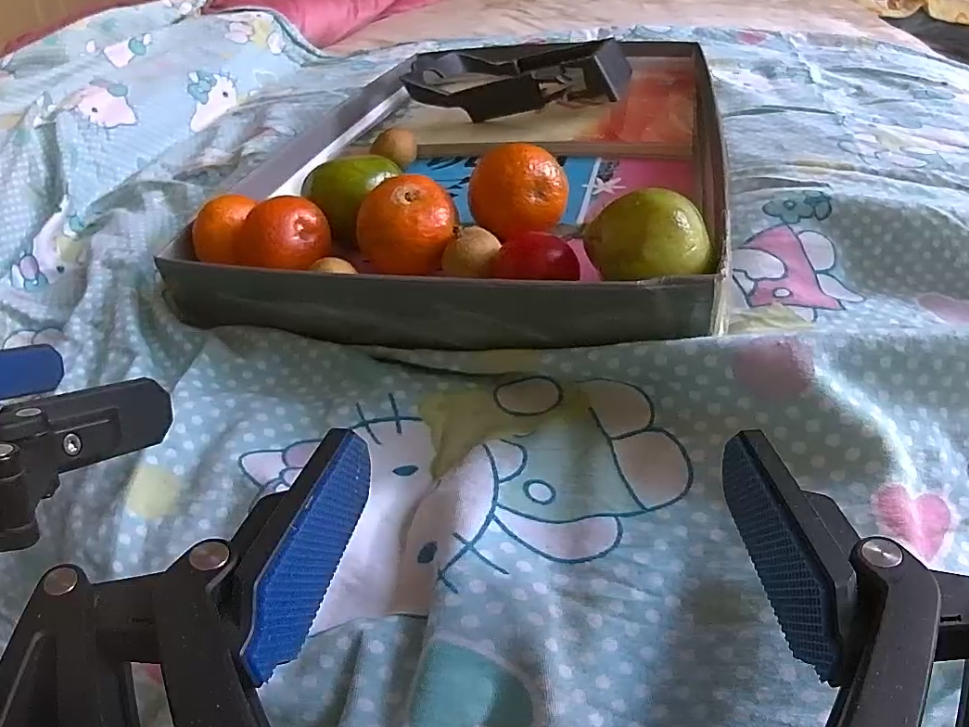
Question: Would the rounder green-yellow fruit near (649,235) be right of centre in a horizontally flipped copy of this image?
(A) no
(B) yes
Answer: (A) no

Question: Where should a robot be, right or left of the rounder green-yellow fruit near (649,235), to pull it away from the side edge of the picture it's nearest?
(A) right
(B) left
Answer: (B) left

